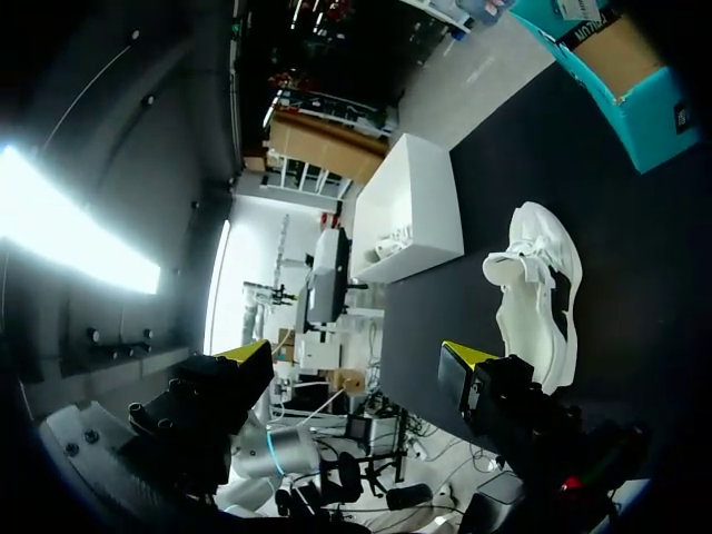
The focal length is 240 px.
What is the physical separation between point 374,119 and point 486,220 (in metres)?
3.36

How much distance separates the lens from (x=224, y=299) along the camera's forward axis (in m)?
4.27

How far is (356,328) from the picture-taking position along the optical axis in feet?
10.72

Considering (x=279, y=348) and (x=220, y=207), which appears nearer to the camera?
(x=279, y=348)

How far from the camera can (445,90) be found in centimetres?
185.6

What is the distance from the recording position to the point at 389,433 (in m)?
1.56

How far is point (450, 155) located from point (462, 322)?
1.415ft

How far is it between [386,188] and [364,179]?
3.24 m

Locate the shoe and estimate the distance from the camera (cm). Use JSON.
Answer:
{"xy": [537, 293], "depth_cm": 21.0}

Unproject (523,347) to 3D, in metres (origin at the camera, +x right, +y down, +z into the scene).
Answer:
(0.215, 0.111, 0.236)

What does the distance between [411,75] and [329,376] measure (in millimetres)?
5075

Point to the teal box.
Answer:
(622, 62)

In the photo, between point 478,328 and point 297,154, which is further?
point 297,154

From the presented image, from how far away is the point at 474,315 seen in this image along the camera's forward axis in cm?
42.4

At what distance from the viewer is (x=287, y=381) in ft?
13.29

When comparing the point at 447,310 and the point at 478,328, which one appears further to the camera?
the point at 447,310

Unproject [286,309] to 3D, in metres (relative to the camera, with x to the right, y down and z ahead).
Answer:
(-1.351, 0.897, 4.265)

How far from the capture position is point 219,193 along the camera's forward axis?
14.820ft

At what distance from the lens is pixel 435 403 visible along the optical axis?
18.21 inches
